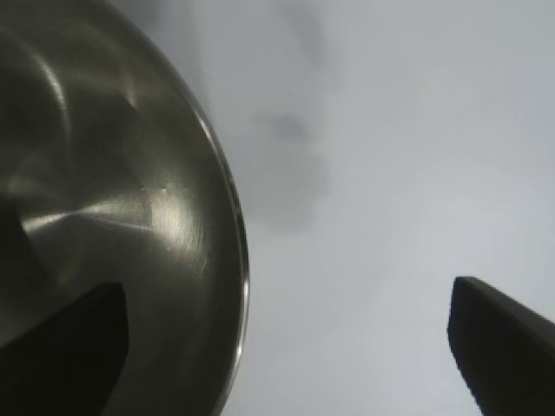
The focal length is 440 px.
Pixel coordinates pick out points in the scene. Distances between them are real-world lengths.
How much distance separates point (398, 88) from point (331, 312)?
4.90 inches

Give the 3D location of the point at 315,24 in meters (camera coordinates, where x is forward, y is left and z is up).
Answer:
(0.230, -0.020, 0.095)

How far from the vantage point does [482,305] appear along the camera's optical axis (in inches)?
4.11

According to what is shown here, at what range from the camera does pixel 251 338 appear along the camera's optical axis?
0.247 meters

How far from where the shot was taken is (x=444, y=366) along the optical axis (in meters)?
0.245

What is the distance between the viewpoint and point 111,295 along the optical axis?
11.2 centimetres

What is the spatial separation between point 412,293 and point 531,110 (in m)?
0.113

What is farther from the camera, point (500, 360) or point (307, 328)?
point (307, 328)

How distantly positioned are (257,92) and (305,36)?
1.49 inches

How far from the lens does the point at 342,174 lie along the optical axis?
0.236 metres

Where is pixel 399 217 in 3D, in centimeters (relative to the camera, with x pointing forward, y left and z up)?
(23.7, -6.5, -0.5)

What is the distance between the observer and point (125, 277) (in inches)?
8.72

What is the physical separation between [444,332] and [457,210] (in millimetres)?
66

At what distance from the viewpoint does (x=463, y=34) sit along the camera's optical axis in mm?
228

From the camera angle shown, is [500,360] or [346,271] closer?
[500,360]

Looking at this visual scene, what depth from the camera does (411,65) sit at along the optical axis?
230 mm

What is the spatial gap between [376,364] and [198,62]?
18.8 centimetres

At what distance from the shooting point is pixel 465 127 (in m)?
0.232

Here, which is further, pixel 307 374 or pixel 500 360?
pixel 307 374

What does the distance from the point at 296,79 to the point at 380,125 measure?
50 millimetres

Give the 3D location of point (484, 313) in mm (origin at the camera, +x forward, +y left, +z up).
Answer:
(104, -48, -24)
